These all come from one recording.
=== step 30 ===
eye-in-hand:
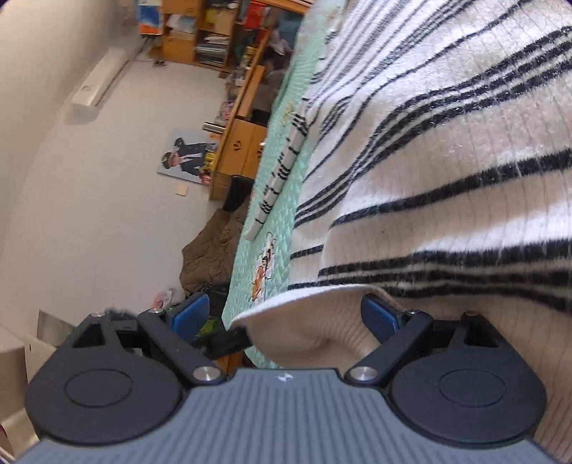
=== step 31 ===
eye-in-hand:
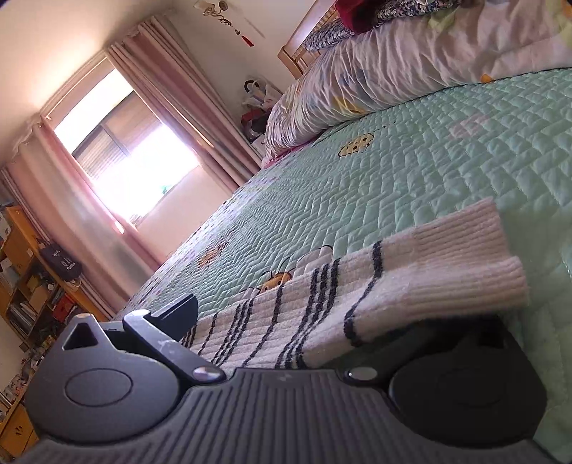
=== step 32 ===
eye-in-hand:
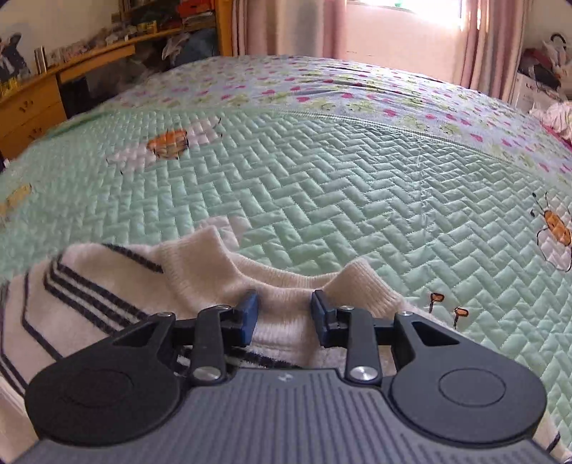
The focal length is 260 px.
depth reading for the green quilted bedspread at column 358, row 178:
28.1 cm
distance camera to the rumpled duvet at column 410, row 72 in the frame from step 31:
32.3 cm
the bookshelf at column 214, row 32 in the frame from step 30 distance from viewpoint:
188.9 cm
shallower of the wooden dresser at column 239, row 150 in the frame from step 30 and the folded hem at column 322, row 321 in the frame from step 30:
The folded hem
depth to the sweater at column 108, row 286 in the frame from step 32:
16.3 cm
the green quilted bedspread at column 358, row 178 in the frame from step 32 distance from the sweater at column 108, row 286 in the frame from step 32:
26.0 cm
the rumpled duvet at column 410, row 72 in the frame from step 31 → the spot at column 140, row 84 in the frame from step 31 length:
250.4 cm
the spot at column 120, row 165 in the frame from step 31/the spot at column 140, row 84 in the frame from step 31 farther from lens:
The spot at column 120, row 165 in the frame from step 31
